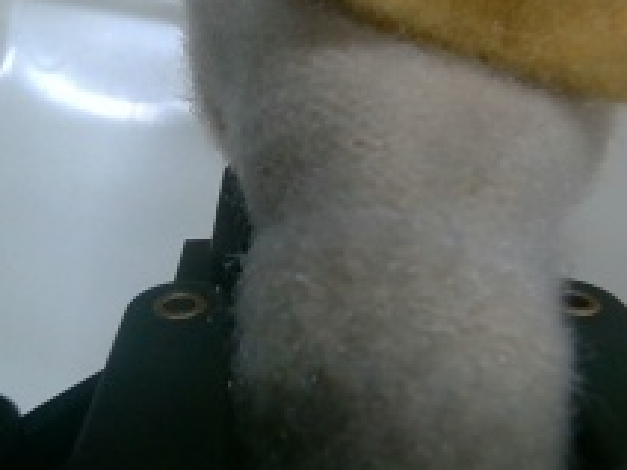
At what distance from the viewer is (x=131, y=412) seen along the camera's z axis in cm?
6.4

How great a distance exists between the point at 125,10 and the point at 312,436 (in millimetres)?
207

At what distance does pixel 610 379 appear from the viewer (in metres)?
0.070

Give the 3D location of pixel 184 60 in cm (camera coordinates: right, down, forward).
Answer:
(-4.7, -6.4, 23.1)

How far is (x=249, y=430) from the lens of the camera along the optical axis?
0.065 m

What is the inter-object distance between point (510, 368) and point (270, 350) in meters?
0.024

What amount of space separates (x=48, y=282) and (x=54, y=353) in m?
0.023

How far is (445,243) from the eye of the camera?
67mm

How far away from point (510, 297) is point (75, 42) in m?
0.202

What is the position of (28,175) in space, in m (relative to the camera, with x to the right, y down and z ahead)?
(-0.096, -0.020, 0.211)

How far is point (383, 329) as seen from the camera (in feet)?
0.210

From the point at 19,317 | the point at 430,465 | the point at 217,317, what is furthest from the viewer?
the point at 19,317

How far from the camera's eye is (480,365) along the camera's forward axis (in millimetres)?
63

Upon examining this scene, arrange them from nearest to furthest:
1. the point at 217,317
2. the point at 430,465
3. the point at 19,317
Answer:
the point at 430,465, the point at 217,317, the point at 19,317

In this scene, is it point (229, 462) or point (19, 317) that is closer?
point (229, 462)

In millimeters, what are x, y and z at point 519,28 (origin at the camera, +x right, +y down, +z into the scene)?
(23, -23, 72)

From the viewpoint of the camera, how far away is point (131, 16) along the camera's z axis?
230mm

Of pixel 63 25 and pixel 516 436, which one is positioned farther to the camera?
pixel 63 25

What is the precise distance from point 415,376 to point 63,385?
0.171 meters

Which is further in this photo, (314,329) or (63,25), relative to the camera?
(63,25)

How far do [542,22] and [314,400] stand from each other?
0.160 ft

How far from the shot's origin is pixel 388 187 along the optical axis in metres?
0.069

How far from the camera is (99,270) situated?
0.699ft
